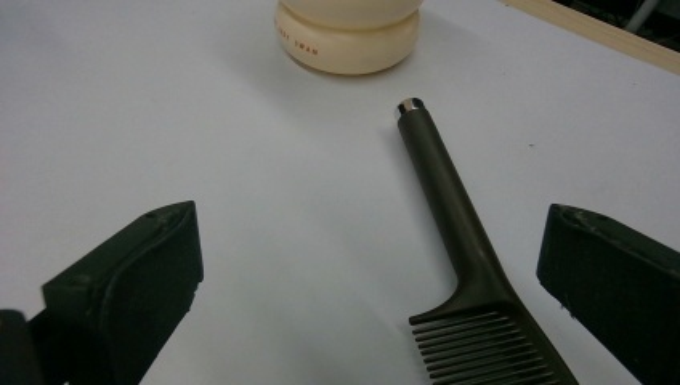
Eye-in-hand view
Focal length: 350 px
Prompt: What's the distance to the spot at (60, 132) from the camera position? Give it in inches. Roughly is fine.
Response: 8

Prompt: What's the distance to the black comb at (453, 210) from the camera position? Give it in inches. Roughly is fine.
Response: 6

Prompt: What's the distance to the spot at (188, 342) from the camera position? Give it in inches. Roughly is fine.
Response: 5

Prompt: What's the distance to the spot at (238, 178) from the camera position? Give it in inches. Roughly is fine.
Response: 7

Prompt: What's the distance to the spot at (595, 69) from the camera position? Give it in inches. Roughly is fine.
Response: 10

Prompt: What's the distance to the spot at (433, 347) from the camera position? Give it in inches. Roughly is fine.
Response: 5

